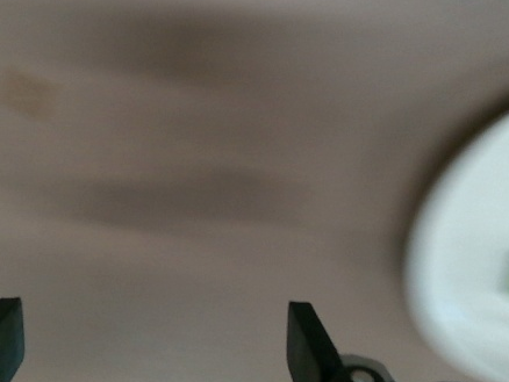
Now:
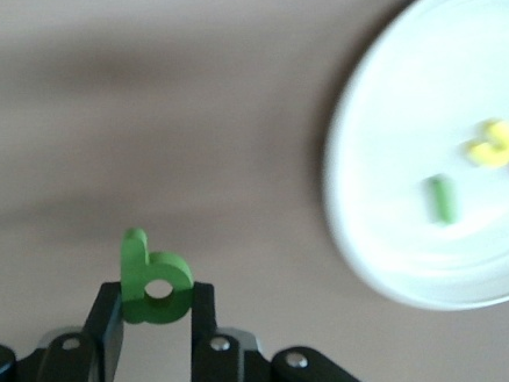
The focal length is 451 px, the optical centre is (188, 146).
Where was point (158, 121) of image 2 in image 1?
[282, 94]
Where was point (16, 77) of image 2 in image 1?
[170, 5]
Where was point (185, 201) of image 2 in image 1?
[274, 178]
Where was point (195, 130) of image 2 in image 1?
[312, 115]
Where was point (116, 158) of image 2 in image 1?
[229, 114]
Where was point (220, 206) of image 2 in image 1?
[304, 194]
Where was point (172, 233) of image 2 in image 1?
[249, 203]
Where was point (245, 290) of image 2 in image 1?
[292, 281]
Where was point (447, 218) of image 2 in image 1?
out of view
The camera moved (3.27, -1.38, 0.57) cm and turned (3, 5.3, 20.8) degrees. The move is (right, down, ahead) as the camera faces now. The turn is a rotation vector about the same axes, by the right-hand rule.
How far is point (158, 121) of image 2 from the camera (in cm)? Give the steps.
Same point in image 1: (282, 94)
Lens distortion: small
With the camera's turn undone = (282, 94) rotated by (-3, -5.3, -20.8) degrees = (220, 96)
Parallax in x = 220 − 158 = 62 px
Pixels from centre = 220 − 188 = 32 px
Depth = (focal length × move right − pixels from centre × move ahead) / parallax = (451 × 3.27 − 32 × 0.57) / 62 = (1474.77 − 18.24) / 62 = 1456.53 / 62 = 23.5 cm
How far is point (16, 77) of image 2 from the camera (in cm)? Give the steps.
Same point in image 1: (170, 5)
Lens distortion: small
With the camera's turn undone = (170, 5) rotated by (-3, -5.3, -20.8) degrees = (85, 51)
Parallax in x = 85 − 16 = 69 px
Pixels from centre = 85 − 188 = -103 px
Depth = (focal length × move right − pixels from centre × move ahead) / parallax = (451 × 3.27 − (-103) × 0.57) / 69 = (1474.77 − (-58.71)) / 69 = 1533.48 / 69 = 22.2 cm
